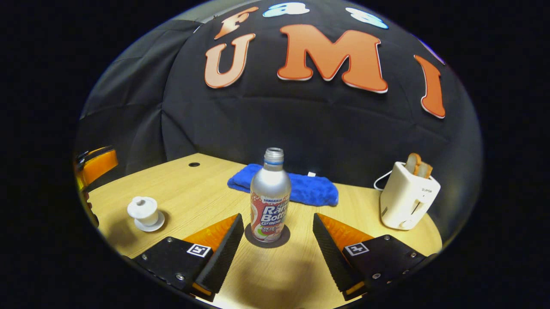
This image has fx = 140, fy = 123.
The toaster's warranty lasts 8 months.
Which is closer to where the photo was taken from, the point @ (281, 237) or the table @ (202, 184)? The point @ (281, 237) is closer.
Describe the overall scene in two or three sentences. A fisheye view shows a light wooden table with a metallic bottle in the middle, a folded blue cloth behind it, a white spool-like object on the left and a white toaster on the right. Two black and orange gripper fingers reach in from the bottom. Behind the table hangs a dark cloth with large colourful letters on it.
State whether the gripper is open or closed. It is open.
How far is the surface at (268, 104) from me, looking through this camera? A rough figure will do. It's about 43 cm away.
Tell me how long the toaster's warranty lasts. The toaster's warranty lasts 8 months.
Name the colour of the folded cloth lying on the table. The folded cloth is blue.
Estimate depth: the surface at (185, 146). A rough figure will do. Looks like 66 cm.
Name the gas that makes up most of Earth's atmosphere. Nitrogen.
